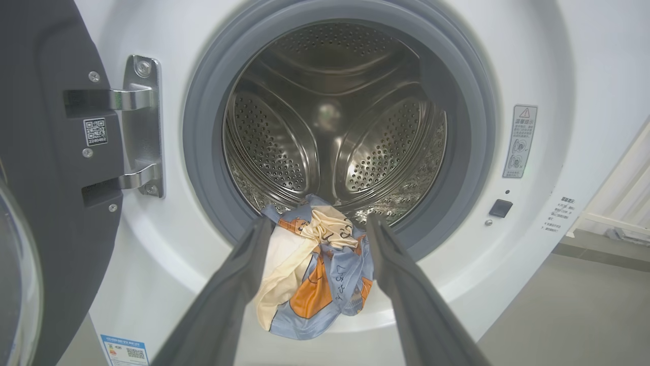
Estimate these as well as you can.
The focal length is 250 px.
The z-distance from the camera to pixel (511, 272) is 33.0cm.
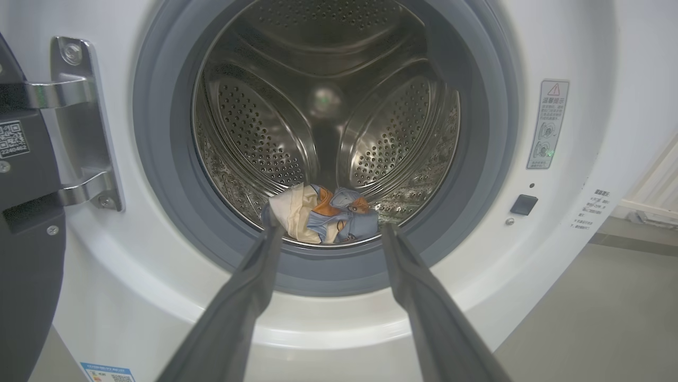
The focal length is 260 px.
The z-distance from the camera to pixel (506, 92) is 20.4cm.
